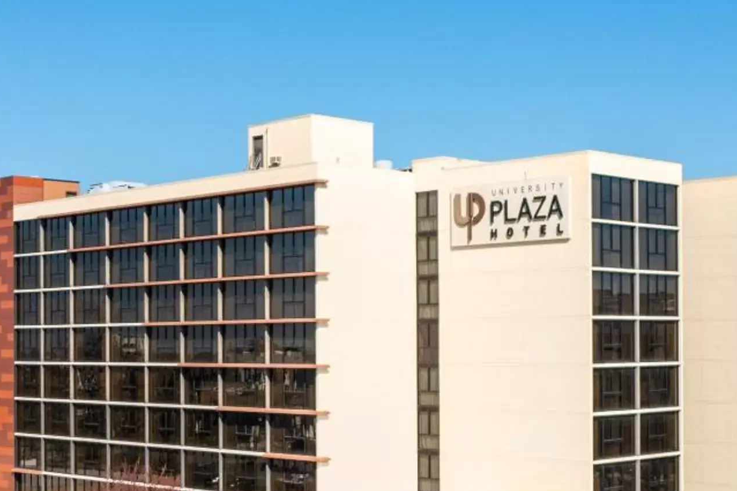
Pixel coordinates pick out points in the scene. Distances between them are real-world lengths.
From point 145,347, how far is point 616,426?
94.1 ft

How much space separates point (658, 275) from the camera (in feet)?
211

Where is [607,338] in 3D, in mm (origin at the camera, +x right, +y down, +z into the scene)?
(11803, 4606, 61077)

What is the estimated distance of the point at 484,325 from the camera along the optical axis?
6407cm

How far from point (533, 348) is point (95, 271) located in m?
30.1

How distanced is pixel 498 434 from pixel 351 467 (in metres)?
7.78

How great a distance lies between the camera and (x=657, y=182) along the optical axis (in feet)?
212

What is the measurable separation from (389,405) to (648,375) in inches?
536

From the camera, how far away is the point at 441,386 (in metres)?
65.8

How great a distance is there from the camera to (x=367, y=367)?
6489 centimetres

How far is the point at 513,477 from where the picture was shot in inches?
2462

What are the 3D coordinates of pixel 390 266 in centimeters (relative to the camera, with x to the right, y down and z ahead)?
(120, 117, 6659)

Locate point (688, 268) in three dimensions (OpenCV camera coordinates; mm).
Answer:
(17784, 1339, 68884)

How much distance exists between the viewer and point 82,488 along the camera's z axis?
77667mm

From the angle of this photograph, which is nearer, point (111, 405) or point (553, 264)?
point (553, 264)

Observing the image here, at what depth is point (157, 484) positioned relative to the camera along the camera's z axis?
6843 cm

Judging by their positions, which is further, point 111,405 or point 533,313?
point 111,405

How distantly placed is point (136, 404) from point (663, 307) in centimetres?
3134

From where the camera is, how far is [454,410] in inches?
2562

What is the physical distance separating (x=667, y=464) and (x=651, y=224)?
12.5 metres
